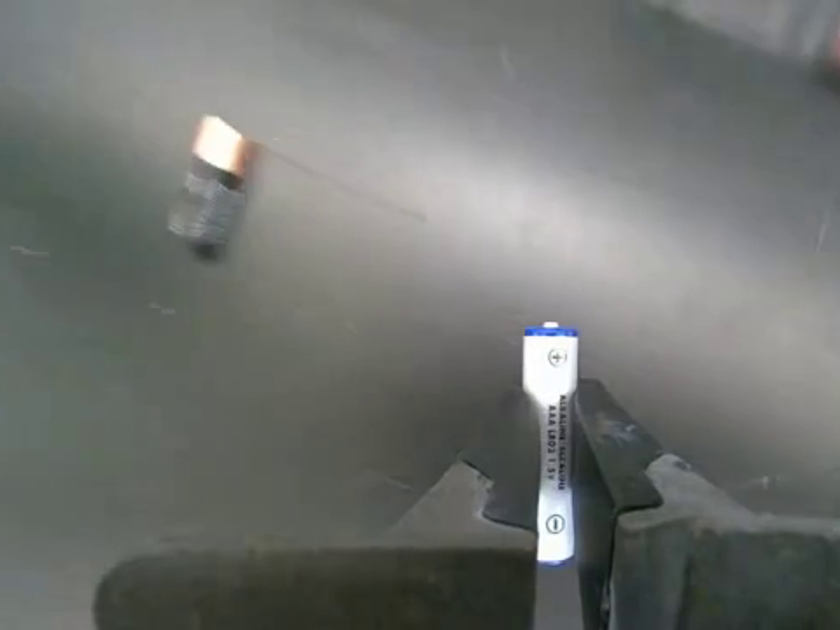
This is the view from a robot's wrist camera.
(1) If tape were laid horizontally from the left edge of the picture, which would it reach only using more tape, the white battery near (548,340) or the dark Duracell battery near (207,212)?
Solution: the white battery
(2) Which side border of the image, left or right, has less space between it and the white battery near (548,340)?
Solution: right
